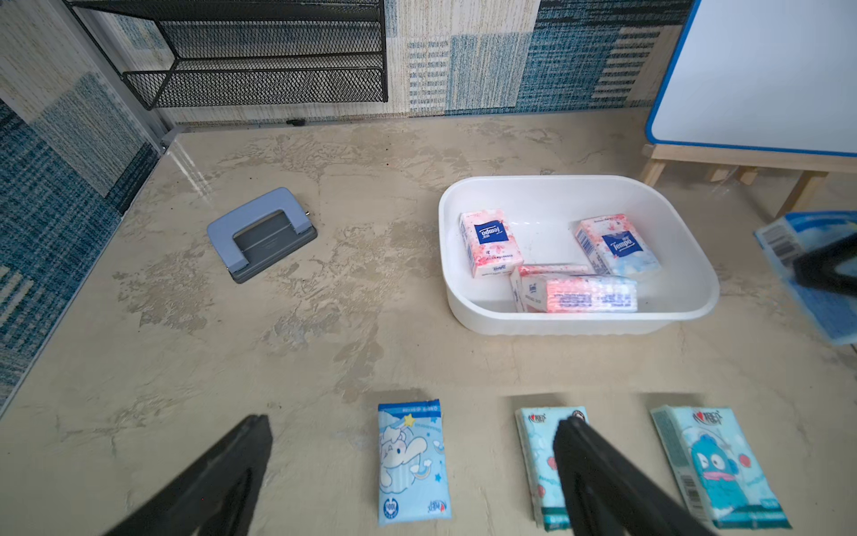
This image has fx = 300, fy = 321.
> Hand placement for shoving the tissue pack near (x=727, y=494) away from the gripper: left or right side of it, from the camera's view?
Left.
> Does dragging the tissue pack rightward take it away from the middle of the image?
Yes.
